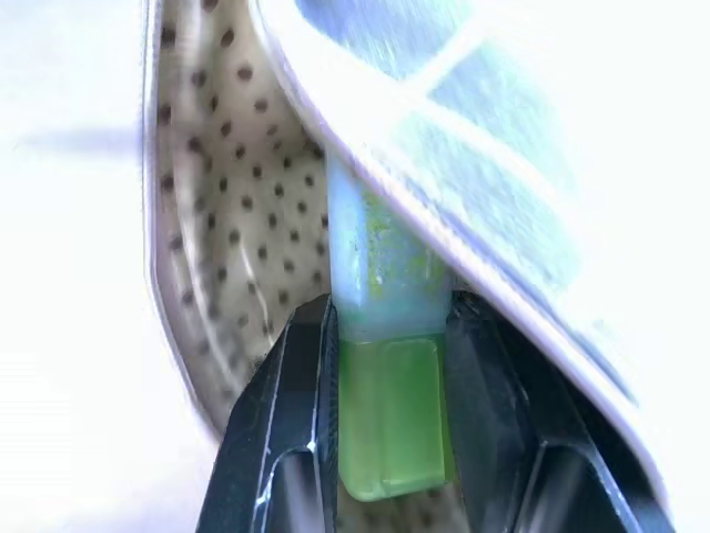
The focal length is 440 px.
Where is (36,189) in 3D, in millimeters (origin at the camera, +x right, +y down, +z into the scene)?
(-90, -22, 125)

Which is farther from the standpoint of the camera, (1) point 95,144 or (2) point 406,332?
(1) point 95,144

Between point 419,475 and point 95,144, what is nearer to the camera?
point 419,475

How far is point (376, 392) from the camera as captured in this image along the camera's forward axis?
0.086m

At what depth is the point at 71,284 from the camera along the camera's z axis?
4.97 inches

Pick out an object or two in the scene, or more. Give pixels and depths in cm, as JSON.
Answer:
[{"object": "light green marker", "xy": [383, 334], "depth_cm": 8.4}]

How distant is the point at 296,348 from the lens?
73 millimetres

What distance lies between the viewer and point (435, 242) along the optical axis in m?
0.079

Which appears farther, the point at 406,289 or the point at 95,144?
the point at 95,144

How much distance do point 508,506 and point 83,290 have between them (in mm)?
122

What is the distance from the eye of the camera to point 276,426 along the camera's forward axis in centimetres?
6.1

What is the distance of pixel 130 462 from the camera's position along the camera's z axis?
0.131 meters

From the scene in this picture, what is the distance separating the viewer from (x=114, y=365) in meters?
0.128

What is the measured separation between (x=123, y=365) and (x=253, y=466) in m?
0.089

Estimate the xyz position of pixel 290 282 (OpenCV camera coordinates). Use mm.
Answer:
(-16, 4, 116)

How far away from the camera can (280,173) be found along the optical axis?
11.1 cm

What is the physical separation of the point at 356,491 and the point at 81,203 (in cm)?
10.8
